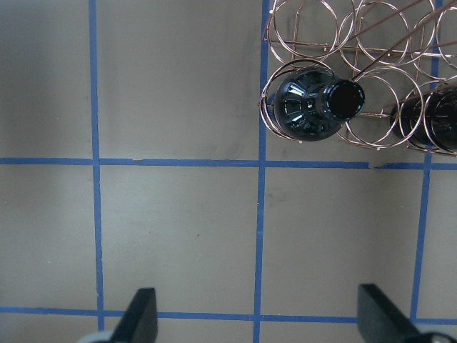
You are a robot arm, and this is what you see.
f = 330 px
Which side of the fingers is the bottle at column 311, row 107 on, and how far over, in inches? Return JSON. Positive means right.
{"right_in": 2.2}
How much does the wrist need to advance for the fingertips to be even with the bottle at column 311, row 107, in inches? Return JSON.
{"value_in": 5.2}
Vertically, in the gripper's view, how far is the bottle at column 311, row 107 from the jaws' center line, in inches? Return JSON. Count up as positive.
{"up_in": 3.8}
